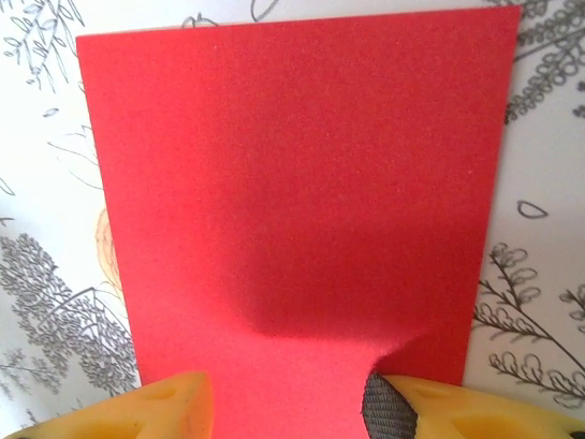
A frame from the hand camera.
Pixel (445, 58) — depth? 6.3 cm
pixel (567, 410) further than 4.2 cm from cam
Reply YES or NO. YES
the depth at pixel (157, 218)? 10.4 cm
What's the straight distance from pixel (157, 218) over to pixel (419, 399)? 7.1 cm
